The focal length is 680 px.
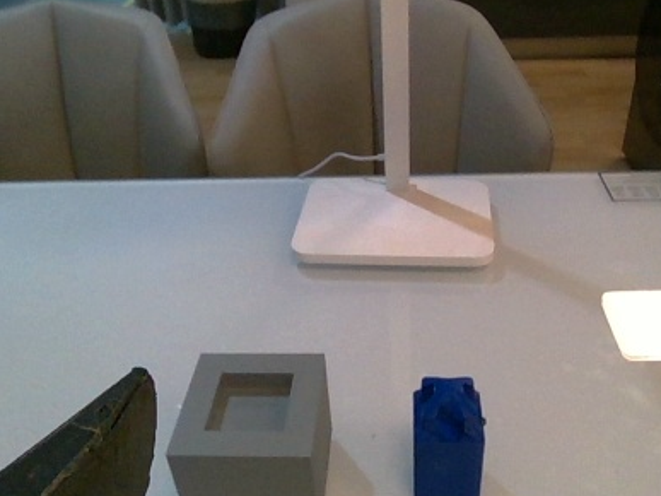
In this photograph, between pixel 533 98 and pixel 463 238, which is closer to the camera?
pixel 463 238

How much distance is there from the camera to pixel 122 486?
0.294ft

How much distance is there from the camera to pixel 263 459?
1.372 feet

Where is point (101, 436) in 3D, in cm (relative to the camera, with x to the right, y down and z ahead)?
(-2.8, 2.3, 8.4)

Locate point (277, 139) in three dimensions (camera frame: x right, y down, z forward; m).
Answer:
(-0.075, -0.156, 0.987)

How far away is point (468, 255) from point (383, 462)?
264 mm

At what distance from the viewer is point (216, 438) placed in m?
0.431

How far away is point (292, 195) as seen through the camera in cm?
87.7

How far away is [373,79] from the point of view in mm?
1028

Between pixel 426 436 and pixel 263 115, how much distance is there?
0.631m

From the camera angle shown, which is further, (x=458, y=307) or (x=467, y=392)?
(x=458, y=307)

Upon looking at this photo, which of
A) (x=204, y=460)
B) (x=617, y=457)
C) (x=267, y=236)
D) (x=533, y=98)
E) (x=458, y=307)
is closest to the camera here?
(x=204, y=460)

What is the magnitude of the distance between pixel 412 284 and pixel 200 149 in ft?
1.444

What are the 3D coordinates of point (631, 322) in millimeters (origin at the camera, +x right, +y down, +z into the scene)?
(283, 70, 620)

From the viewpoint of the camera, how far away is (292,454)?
417 mm

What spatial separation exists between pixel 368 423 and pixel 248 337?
157 millimetres

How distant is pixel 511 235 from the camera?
0.765 meters

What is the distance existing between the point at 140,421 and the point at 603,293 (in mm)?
641

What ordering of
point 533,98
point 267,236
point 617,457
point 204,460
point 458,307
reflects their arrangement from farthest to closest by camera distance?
1. point 533,98
2. point 267,236
3. point 458,307
4. point 617,457
5. point 204,460

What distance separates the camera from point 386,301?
67.4 cm

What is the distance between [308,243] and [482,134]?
1.271 ft

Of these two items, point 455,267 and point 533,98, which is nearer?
point 455,267

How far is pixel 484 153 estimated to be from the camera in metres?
0.984
